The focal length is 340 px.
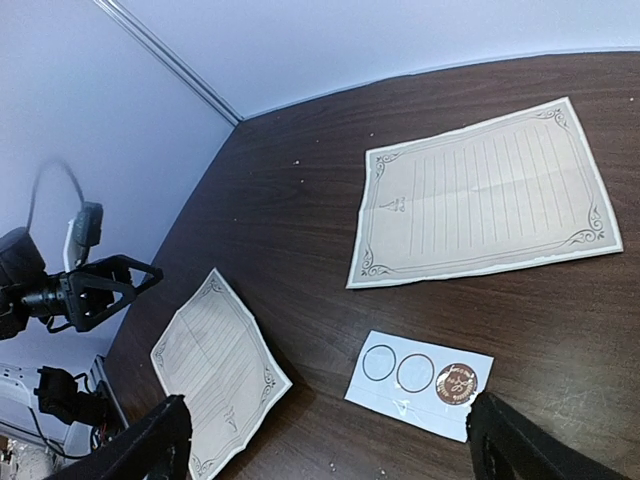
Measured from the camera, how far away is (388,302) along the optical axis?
305 millimetres

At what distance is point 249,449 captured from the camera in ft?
0.988

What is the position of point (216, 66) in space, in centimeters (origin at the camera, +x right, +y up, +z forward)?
(-25.9, 40.9, 71.2)

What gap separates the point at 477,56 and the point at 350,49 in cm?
21.7

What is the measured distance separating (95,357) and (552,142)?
0.964 metres

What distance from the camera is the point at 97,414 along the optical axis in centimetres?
47.3

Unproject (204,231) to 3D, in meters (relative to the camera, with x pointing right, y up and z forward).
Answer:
(-0.226, 0.012, 0.612)

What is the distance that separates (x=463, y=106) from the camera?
1.236 ft

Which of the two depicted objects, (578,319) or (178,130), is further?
(178,130)

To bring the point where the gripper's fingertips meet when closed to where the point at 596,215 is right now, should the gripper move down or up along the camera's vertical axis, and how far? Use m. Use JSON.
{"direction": "up", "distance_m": 0.073}

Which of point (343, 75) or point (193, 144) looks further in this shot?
point (193, 144)

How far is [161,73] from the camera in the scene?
727 mm

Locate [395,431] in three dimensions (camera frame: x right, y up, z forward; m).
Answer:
(0.056, -0.153, 0.235)

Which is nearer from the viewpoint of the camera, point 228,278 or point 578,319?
point 578,319

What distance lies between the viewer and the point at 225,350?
39.7cm

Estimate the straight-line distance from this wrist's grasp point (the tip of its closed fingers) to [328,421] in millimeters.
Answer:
211

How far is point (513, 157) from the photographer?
0.969ft

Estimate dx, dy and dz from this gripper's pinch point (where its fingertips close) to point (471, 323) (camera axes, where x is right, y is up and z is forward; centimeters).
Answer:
(11.4, -1.3, 15.4)

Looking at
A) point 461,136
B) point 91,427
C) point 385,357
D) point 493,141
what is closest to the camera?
point 385,357

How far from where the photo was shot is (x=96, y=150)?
0.639 meters

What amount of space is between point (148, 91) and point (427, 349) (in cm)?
82.6

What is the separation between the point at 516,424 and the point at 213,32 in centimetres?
78.0

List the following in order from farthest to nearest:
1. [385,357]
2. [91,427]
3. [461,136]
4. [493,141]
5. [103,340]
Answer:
[103,340] → [91,427] → [461,136] → [493,141] → [385,357]

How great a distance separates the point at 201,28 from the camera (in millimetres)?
606

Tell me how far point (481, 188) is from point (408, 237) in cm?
8.8

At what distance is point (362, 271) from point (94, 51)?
2.607 ft

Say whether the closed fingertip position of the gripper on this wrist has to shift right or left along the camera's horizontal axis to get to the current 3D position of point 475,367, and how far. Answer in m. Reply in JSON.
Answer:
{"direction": "right", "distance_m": 0.111}
